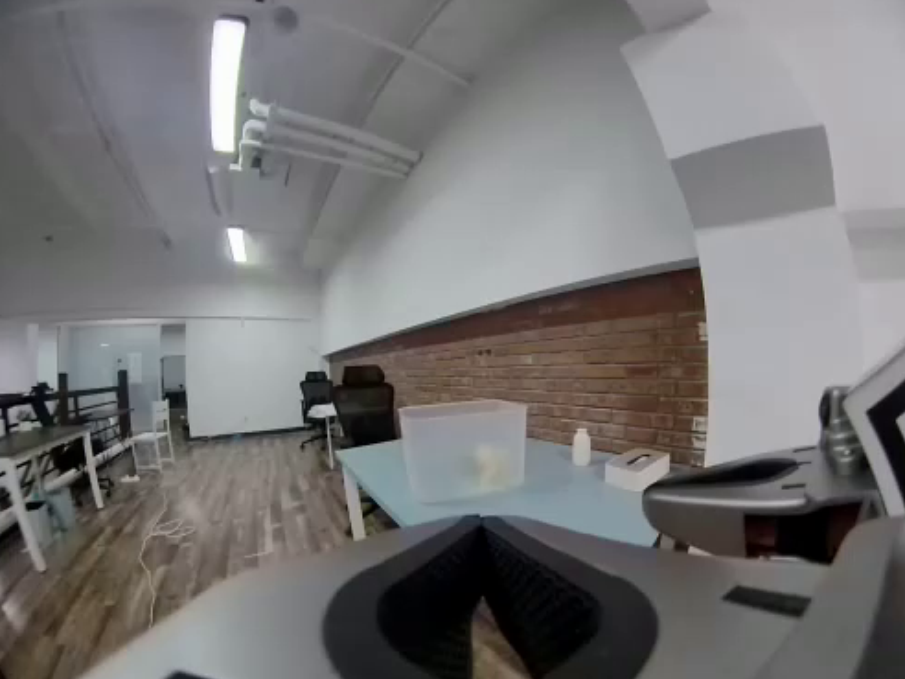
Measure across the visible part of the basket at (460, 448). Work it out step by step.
Real span ≈ 33.7 cm
Edges: (404, 456), (525, 446)
Apparent span = √((525 − 404)² + (456 − 446)²) = 121 px
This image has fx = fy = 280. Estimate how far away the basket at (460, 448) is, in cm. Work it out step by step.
Distance = focal length × real span ÷ apparent span = 280 × 33.7 ÷ 121 = 78.0 cm
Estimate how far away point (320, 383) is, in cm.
378.3
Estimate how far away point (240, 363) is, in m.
3.670
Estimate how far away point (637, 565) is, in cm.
6.0
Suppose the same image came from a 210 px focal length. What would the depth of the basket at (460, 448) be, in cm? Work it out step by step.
Distance = focal length × real span ÷ apparent span = 210 × 33.7 ÷ 121 = 58.5 cm
